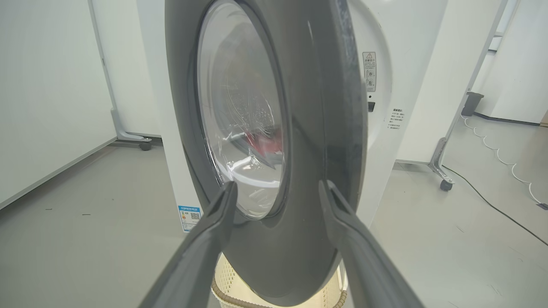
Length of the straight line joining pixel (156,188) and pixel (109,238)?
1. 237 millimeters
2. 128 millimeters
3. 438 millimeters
1. 237 millimeters
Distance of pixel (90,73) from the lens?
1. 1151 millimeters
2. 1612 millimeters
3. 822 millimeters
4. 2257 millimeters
3. 822 millimeters
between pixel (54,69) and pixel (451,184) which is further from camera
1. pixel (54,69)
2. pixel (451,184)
2. pixel (451,184)
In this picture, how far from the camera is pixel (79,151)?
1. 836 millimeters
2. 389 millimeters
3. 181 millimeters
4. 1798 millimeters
1. 836 millimeters
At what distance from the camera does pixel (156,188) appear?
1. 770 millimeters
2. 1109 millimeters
1. 770 millimeters
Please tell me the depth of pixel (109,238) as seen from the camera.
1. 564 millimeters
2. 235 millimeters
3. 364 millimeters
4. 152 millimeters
1. 564 millimeters
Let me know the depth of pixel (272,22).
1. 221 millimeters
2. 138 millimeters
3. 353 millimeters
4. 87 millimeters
2. 138 millimeters
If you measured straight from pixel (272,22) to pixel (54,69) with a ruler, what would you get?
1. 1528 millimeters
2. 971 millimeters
2. 971 millimeters
